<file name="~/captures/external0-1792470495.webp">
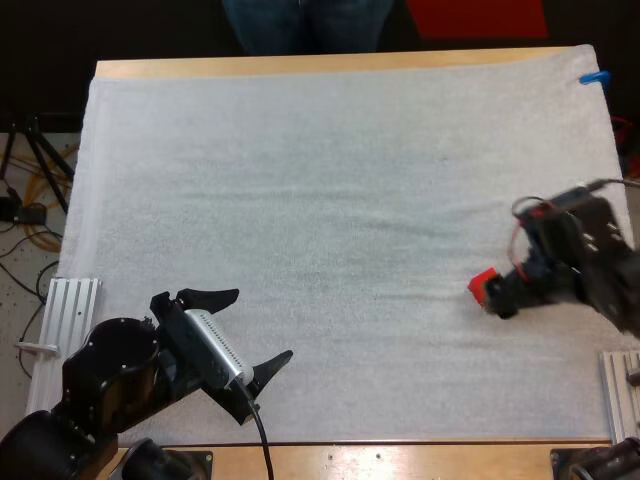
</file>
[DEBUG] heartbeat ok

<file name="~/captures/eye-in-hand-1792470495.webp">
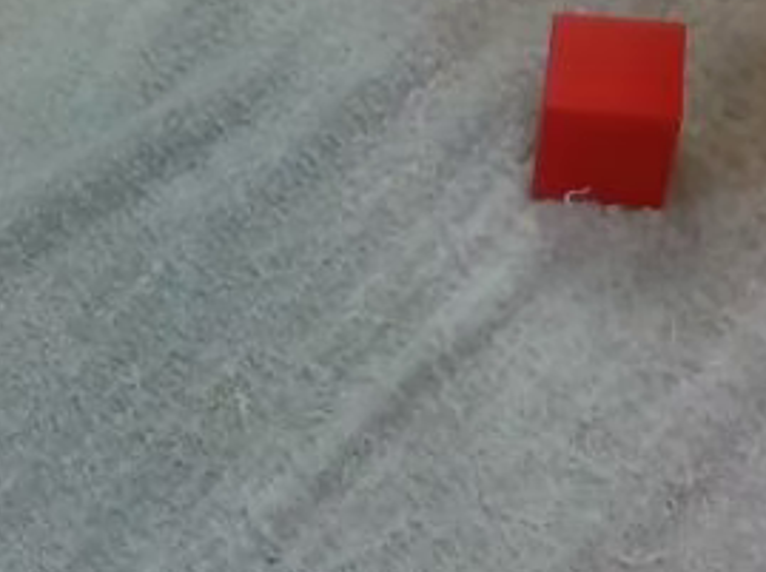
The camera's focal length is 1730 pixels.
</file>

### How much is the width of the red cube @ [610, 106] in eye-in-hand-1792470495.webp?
The red cube @ [610, 106] in eye-in-hand-1792470495.webp has a width of 40 mm.

